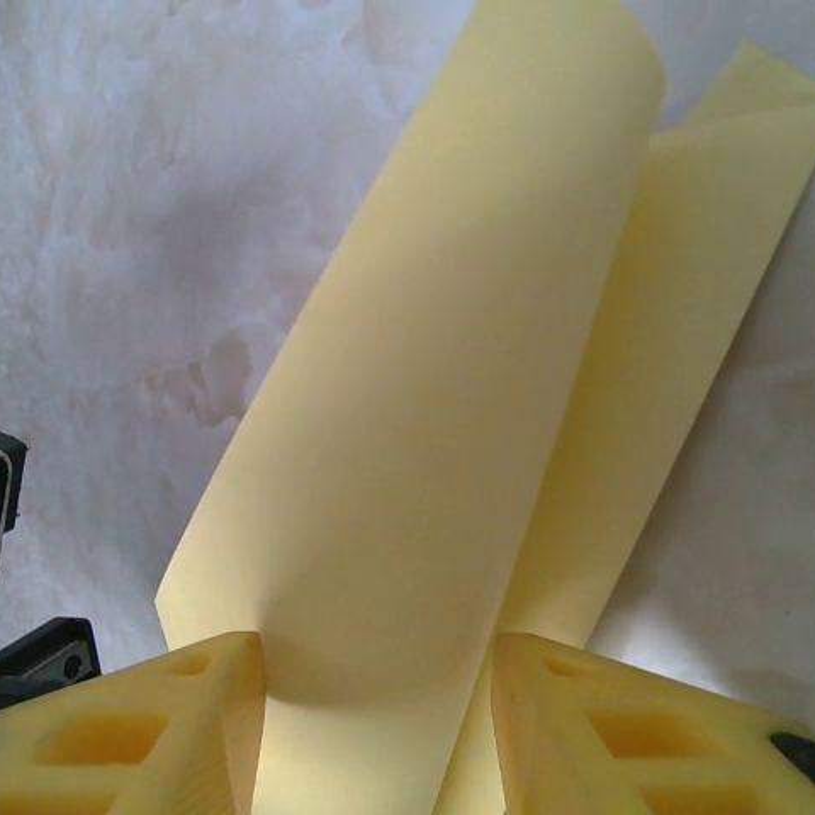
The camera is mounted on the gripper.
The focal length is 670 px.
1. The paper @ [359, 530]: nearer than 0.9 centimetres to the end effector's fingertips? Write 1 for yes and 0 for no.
0
